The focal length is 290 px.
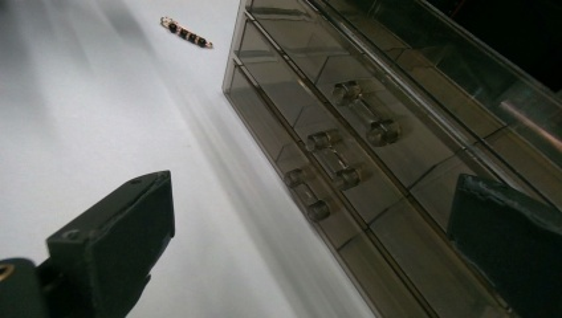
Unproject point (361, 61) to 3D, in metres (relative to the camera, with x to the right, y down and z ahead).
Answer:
(0.037, -0.044, 0.131)

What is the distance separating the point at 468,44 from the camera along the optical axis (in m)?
0.201

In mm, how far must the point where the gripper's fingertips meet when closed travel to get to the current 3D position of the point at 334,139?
48

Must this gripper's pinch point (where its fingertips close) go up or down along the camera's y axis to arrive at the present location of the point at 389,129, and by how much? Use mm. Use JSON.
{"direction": "up", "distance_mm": 19}

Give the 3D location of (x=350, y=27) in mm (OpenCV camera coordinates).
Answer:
(33, -62, 135)

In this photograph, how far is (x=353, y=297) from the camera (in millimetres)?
163

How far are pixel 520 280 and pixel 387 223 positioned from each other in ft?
0.246

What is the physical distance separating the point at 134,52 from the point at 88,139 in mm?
98

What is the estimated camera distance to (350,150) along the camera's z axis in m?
0.146

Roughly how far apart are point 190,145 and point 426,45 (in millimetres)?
191

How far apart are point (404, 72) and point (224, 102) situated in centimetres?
14.6

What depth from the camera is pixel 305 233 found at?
179mm

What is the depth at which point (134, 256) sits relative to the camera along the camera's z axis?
6.8cm

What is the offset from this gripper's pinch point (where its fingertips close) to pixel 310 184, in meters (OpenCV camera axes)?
(0.009, 0.009, 0.063)

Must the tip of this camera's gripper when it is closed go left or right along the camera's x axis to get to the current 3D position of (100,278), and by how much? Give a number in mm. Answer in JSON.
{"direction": "left", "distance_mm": 45}

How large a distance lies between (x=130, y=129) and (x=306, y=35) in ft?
0.416

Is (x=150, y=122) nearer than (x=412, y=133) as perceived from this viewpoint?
No

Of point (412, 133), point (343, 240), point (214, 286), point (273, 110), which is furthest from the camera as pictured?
point (273, 110)

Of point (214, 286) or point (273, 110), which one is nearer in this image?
point (214, 286)

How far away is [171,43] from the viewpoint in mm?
259

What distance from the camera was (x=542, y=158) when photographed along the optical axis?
0.187 metres

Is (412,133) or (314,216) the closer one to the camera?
(412,133)

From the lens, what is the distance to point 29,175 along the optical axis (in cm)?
15.1

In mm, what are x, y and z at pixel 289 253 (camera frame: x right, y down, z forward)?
(5, 55, 168)

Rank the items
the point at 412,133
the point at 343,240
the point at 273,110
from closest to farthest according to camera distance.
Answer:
the point at 412,133 → the point at 343,240 → the point at 273,110

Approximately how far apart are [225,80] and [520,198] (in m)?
0.200

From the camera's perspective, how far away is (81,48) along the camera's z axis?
0.221 metres
